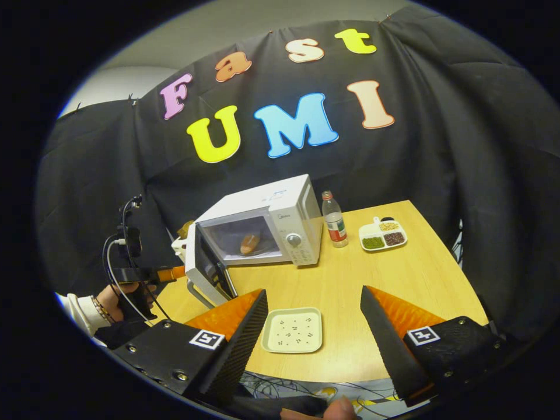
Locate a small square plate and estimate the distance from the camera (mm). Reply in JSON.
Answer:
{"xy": [293, 330], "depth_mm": 369}

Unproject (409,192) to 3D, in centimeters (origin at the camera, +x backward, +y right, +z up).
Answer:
(-74.0, 61.6, 9.9)

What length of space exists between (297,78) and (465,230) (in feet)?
3.756

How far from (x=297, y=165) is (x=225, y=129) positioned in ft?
1.438

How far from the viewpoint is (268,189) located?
0.697m

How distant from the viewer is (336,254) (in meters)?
0.588

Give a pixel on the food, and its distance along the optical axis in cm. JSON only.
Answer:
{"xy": [249, 243], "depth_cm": 69.5}

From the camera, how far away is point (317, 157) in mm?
813

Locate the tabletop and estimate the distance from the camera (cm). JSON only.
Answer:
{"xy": [403, 280], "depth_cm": 37.6}

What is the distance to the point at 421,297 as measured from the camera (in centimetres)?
30.0

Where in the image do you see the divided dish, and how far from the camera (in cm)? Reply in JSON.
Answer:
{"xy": [383, 233], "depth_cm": 56.3}

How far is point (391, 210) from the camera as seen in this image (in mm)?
697

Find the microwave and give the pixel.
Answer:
[263, 224]

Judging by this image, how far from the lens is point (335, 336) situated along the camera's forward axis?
0.316 m

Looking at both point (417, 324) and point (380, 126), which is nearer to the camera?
point (417, 324)

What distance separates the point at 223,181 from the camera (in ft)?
3.167

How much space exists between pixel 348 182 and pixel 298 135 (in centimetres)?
34.4

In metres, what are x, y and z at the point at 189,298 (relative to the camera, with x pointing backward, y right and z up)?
(-0.615, -0.382, -0.394)

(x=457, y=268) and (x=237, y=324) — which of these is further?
(x=457, y=268)

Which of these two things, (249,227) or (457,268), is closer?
(457,268)

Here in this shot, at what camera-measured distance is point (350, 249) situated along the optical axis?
0.580 metres

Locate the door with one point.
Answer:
(206, 269)

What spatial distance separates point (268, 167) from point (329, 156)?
0.976 ft
